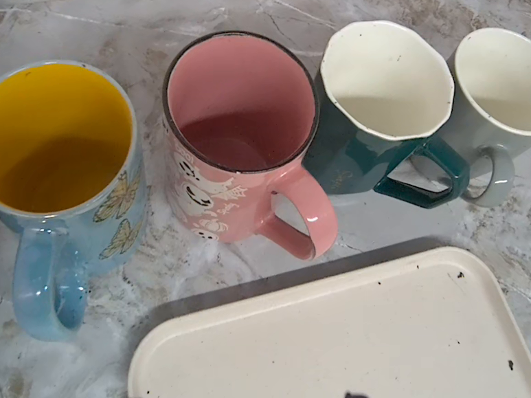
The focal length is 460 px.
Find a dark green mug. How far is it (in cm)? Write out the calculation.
Location: (382, 78)
Edge pixels: (382, 194), (406, 27)
Size in pixels = sqrt((406 - 382)**2 + (194 - 27)**2) = 169 px
Physical size ~ 11.0 cm
Depth = focal length * physical size / size in pixels = 460 * 11.0 / 169 = 29.9 cm
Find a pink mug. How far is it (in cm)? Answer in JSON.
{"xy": [240, 100], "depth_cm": 31.1}
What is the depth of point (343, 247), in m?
0.353
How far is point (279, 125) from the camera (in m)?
0.304
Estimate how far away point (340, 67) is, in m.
0.307
